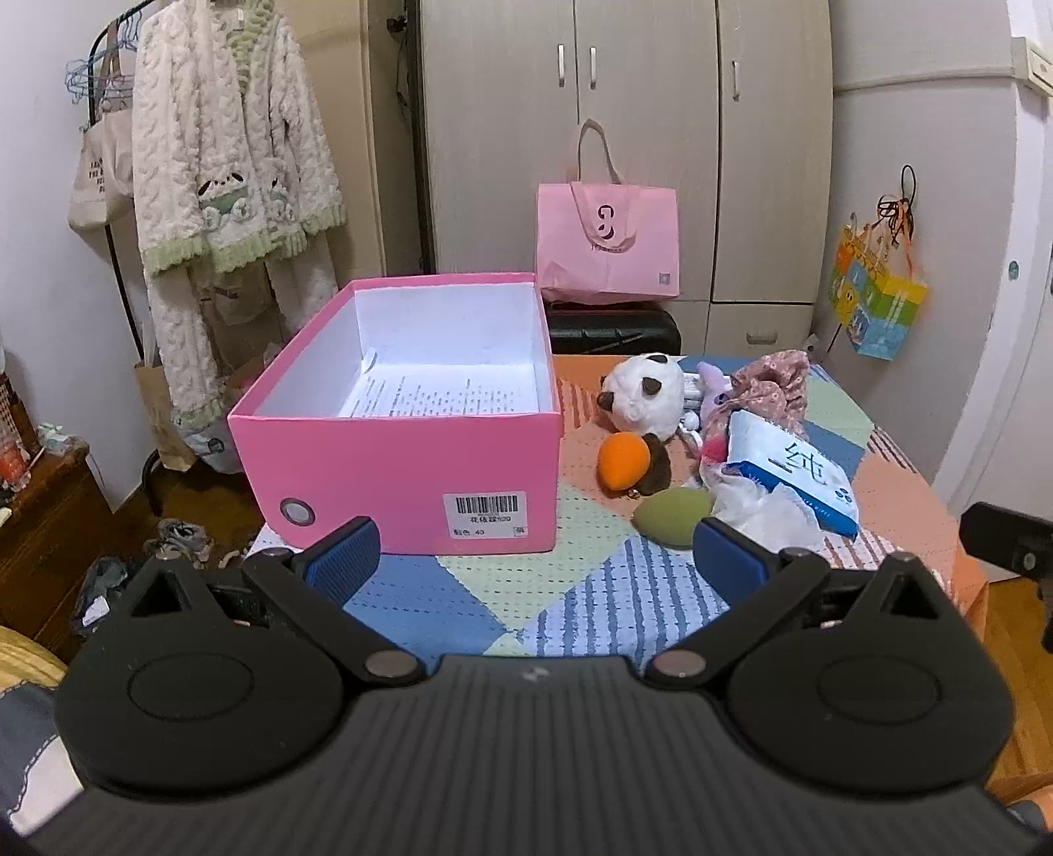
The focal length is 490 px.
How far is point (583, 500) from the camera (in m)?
0.363
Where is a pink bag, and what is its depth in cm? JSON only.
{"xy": [609, 241], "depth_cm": 101.2}
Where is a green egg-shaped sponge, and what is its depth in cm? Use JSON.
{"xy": [667, 518], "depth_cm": 31.0}
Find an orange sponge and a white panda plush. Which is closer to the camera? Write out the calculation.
Orange sponge: at (623, 465), depth ≈ 35.4 cm
White panda plush: at (642, 396), depth ≈ 39.8 cm
Comparison: 35.4 < 39.8
Closer: orange sponge
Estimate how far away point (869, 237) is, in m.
0.822
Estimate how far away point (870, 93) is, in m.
0.799
